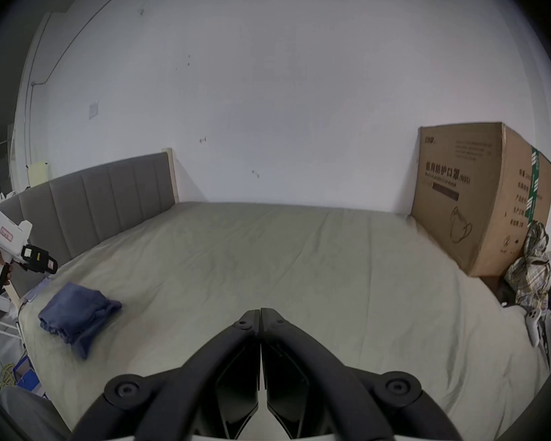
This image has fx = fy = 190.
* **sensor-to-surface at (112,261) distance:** 502 mm
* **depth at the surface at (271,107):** 917 mm
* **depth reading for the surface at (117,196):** 724 mm
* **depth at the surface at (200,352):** 59 mm
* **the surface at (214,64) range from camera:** 860 mm
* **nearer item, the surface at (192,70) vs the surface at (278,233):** The surface at (278,233)
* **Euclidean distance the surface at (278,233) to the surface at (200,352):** 657 mm
